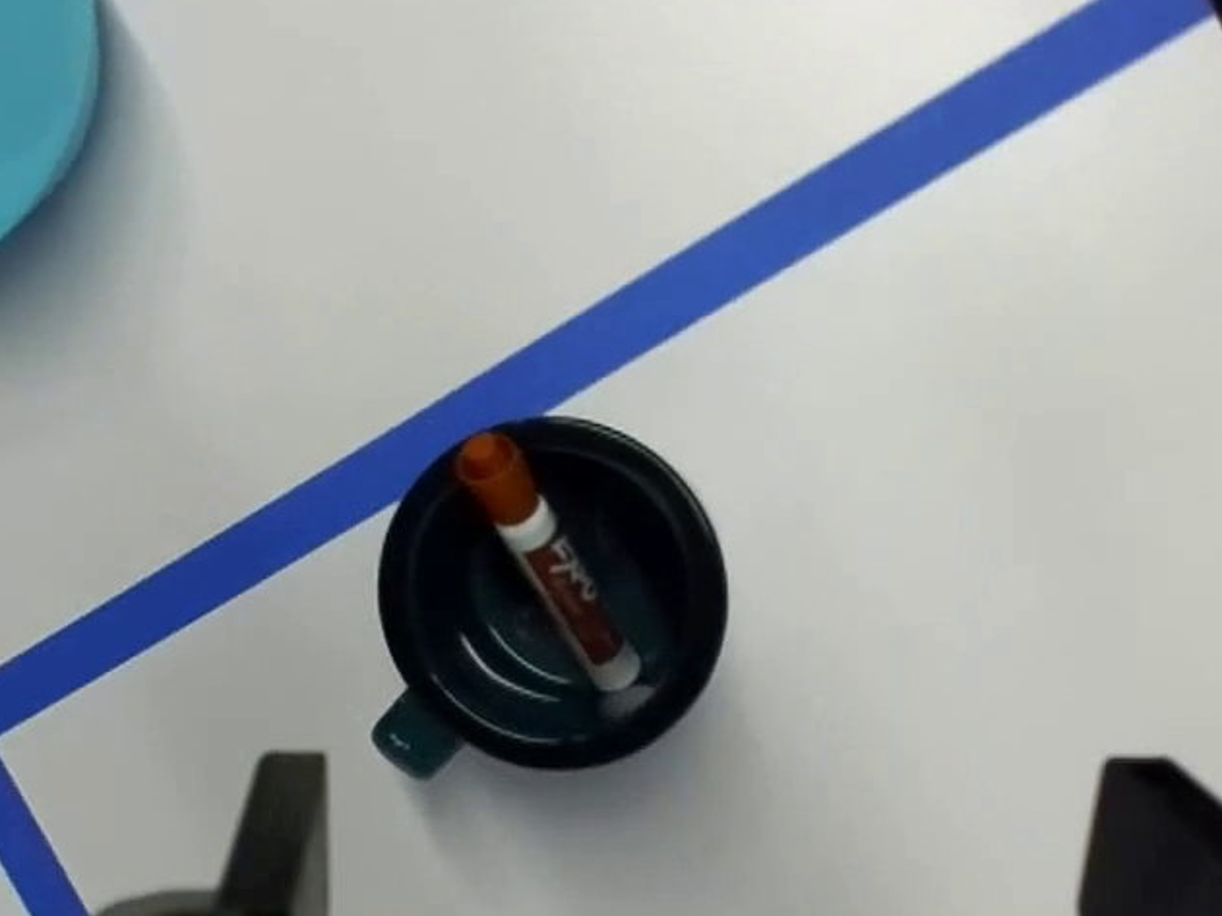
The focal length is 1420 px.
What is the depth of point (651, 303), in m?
0.490
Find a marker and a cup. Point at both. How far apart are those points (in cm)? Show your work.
Marker: at (496, 479), depth ~ 39.9 cm
Cup: at (506, 702), depth ~ 46.0 cm
Difference across the image ~ 6.5 cm
Depth difference = 46.0 - 39.9 = 6.1 cm
Total distance = sqrt(difference across the image**2 + depth difference**2) = sqrt(6.5**2 + 6.1**2) = 8.9 cm
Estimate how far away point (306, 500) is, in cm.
52.8
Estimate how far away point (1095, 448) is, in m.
0.463
